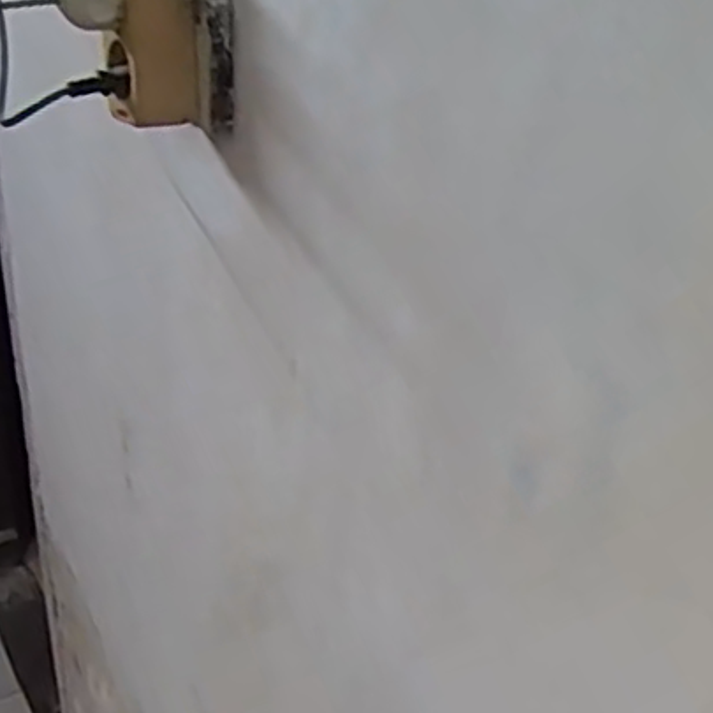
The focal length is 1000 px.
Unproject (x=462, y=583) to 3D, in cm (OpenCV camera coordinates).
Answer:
(5.4, 11.6, 51.6)

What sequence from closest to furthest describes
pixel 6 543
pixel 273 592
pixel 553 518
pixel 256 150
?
1. pixel 553 518
2. pixel 256 150
3. pixel 273 592
4. pixel 6 543

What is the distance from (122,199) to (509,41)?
78.6 cm

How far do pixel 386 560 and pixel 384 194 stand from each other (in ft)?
0.73

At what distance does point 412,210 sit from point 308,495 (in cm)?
23.8

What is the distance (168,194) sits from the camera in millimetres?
1074

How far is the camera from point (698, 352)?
355 millimetres

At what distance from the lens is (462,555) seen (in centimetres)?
51.1

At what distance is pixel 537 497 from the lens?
45.4 centimetres

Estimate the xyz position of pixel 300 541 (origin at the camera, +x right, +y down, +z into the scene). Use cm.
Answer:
(-3.8, 12.4, 68.0)

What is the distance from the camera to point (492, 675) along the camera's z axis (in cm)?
49.9

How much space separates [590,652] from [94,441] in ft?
3.30

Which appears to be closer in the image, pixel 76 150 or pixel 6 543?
pixel 76 150

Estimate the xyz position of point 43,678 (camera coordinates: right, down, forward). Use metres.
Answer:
(-0.602, 0.619, 1.958)

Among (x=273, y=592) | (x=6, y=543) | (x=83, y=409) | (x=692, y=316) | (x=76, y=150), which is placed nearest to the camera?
(x=692, y=316)

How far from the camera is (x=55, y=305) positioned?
1264 millimetres

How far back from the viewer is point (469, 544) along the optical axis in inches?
19.92

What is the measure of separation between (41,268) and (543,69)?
0.97 meters

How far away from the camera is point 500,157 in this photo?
41.8 centimetres

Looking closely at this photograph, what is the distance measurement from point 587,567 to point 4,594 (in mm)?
1986

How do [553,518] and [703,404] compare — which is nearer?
[703,404]

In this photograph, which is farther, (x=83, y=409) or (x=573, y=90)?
(x=83, y=409)

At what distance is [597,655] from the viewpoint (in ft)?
1.43
